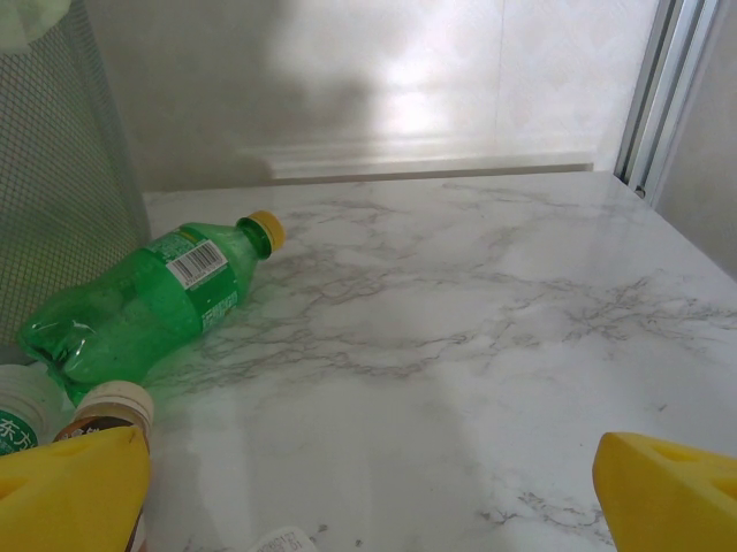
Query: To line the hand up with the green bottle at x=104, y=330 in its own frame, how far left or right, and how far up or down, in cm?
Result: Go 13.1 cm to the left and 4.2 cm down.
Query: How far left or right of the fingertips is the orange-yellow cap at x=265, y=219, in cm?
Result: About 7.3 cm to the left, I think.
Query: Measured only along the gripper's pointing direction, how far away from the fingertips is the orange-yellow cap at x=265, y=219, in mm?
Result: 227 mm more.
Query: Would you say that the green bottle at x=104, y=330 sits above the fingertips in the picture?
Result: Yes.
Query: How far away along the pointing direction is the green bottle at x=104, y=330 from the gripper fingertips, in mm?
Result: 118 mm forward.
